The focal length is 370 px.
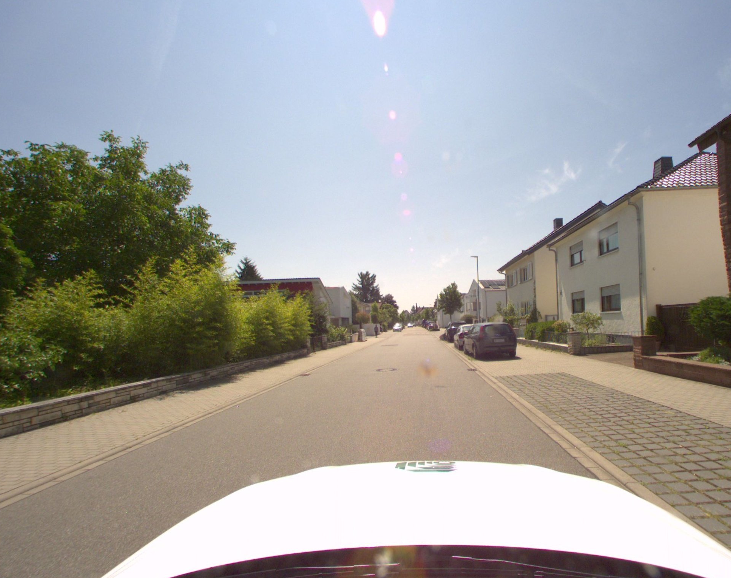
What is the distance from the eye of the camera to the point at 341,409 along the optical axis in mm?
6935

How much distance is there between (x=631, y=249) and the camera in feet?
47.1

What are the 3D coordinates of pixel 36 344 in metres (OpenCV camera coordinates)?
(-6.70, 1.19, 8.70)

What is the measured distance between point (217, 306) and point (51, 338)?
3872 millimetres

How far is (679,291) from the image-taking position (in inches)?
509

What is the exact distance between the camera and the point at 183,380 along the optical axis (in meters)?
10.7

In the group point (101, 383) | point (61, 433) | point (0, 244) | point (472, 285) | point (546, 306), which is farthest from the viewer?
point (472, 285)

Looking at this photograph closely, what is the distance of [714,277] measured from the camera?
41.7ft

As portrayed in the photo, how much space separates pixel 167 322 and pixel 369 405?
303 inches

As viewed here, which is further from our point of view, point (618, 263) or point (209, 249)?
point (209, 249)

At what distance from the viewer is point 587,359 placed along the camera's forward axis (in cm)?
1216

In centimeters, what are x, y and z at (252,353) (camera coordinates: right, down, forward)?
(-445, 263, 1560)

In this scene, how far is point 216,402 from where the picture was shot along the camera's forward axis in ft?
28.4

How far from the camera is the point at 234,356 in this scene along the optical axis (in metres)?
14.1

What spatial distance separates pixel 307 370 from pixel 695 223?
16.2m

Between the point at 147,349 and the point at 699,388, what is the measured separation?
13.6m

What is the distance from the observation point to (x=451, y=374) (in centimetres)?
1103

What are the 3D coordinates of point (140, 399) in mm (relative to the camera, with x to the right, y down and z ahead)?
(-5060, 2528, 9137)

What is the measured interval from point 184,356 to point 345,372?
488cm

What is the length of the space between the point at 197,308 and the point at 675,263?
1728 cm

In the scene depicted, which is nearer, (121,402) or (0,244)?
(121,402)

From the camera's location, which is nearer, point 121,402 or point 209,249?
point 121,402

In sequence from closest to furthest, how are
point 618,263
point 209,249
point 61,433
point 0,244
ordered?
point 61,433 < point 0,244 < point 618,263 < point 209,249
